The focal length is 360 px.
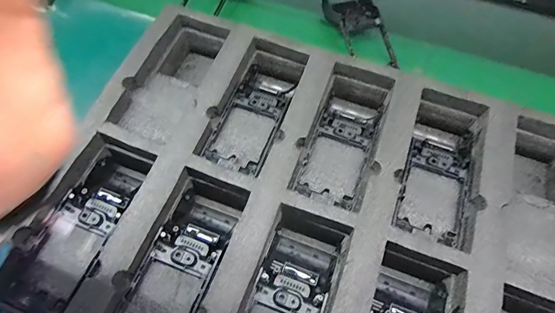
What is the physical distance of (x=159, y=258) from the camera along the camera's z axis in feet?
1.21

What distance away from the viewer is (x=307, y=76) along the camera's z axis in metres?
0.45

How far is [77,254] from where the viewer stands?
14.74 inches

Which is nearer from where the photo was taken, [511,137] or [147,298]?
[147,298]

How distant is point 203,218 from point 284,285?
13.5 centimetres

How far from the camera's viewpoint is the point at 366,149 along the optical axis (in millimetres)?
429

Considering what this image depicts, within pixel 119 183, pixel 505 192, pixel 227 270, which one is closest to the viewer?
pixel 227 270

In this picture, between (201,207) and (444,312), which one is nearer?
(444,312)

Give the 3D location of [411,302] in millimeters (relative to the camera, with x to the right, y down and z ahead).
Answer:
(149, 161, 394)

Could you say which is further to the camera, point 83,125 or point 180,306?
point 83,125

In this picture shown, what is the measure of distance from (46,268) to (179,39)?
33.7 centimetres

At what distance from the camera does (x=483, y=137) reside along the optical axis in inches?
16.59

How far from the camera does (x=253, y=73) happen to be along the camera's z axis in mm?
505

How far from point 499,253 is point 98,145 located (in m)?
0.46

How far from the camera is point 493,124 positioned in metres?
0.43

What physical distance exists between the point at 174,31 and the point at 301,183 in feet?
0.94

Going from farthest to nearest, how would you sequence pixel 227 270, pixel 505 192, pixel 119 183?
pixel 119 183 → pixel 505 192 → pixel 227 270

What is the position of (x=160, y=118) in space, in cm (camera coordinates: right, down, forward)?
(-14.9, -4.8, 45.0)

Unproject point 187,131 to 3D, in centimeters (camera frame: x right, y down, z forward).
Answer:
(-10.5, -2.9, 41.6)

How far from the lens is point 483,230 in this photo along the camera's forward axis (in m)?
0.37

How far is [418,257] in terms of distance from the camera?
1.195 feet

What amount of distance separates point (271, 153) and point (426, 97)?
0.21m

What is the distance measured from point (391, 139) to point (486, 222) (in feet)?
0.43
